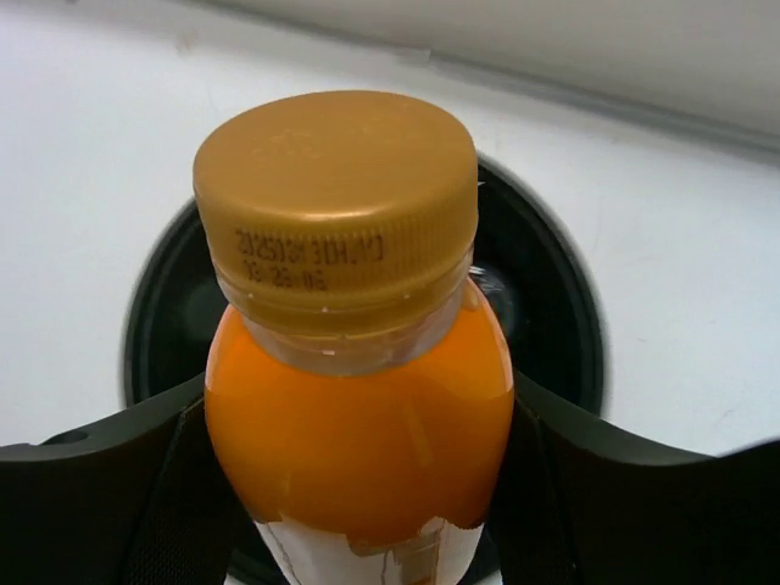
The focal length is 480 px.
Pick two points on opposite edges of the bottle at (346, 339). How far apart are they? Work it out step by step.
Real size ≈ 5.9 cm
Edge pixels: (210, 347), (500, 332)
Size in the image = √((500 - 210)² + (347 - 332)²) = 290 px
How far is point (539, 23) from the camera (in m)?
0.48
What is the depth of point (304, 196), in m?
0.07
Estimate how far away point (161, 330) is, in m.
0.25
